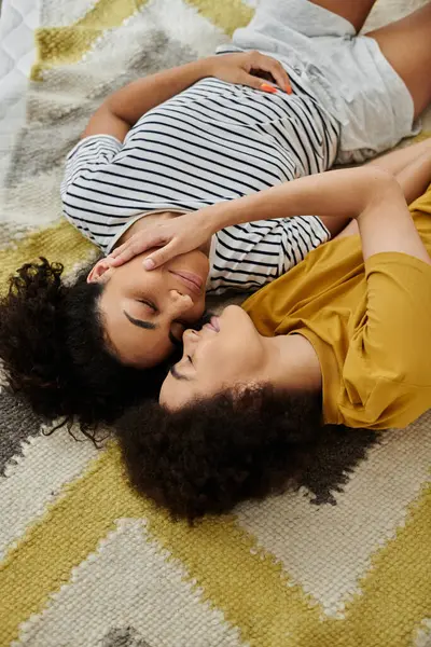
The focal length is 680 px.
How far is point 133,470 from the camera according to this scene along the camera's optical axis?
920mm

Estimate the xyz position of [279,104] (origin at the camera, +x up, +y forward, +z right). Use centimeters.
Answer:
(40, 123, 12)

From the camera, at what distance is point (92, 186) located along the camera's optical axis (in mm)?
1136

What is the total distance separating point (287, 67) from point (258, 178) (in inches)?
11.3

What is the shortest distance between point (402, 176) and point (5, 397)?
29.1 inches

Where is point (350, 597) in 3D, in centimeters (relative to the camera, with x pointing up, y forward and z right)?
(-35, 87, 17)

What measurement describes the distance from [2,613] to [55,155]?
2.79ft

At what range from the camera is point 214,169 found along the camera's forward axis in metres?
1.15

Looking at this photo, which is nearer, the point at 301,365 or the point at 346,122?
the point at 301,365

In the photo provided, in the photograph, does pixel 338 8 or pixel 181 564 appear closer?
pixel 181 564

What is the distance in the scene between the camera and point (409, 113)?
4.24 feet

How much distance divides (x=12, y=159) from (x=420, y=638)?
1088mm

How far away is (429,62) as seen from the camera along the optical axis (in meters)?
1.28

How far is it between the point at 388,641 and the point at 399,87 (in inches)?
37.2

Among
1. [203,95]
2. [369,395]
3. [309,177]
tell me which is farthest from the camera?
[203,95]

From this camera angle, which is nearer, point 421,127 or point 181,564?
point 181,564

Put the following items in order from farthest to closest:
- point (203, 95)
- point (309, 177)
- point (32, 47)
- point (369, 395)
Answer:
point (32, 47) → point (203, 95) → point (309, 177) → point (369, 395)

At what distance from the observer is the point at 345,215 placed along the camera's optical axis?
1.01m

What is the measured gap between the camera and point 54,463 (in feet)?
3.27

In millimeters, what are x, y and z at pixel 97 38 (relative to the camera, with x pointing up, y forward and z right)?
(620, 1485, -257)

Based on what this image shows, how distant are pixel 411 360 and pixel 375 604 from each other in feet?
1.04

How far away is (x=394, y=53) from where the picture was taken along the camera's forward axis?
50.7 inches

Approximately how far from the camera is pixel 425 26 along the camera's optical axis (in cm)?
129
